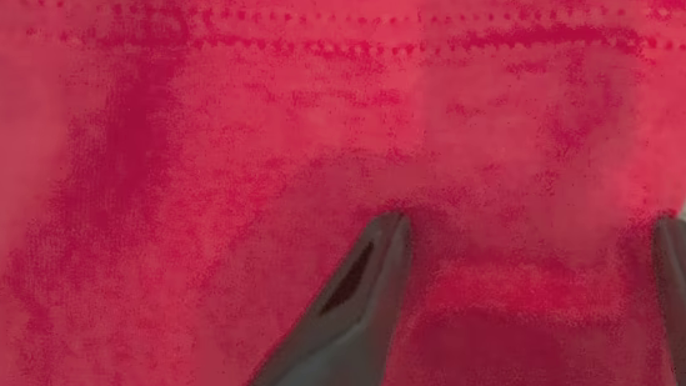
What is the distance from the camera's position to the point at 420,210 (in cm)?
11.2

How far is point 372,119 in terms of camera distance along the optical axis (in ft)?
0.381

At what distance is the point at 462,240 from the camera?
0.360 feet

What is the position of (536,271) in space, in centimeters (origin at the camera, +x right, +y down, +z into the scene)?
(3.4, 1.4, 10.6)

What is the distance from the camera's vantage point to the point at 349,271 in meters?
0.094

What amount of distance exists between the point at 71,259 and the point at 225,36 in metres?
0.050

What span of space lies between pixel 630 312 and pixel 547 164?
0.100 feet

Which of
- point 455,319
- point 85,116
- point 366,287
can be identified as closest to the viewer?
point 366,287

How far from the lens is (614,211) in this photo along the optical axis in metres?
0.101

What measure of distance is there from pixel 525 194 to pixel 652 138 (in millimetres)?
25

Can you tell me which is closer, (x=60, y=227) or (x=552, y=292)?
(x=552, y=292)

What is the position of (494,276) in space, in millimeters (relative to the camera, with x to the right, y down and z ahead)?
(27, 15, 109)

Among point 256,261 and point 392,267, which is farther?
point 256,261

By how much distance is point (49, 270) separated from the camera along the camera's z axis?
0.429 ft

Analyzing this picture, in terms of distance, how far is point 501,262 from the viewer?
10.8 cm

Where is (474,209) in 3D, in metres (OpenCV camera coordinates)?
(0.023, 0.003, 0.109)

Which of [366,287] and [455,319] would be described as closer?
[366,287]

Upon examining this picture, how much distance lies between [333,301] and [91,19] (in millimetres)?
79

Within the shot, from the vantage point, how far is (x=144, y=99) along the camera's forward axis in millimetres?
129

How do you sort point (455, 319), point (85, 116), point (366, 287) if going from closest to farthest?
point (366, 287)
point (455, 319)
point (85, 116)

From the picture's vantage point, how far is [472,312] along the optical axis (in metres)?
0.110

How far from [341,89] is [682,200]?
66mm
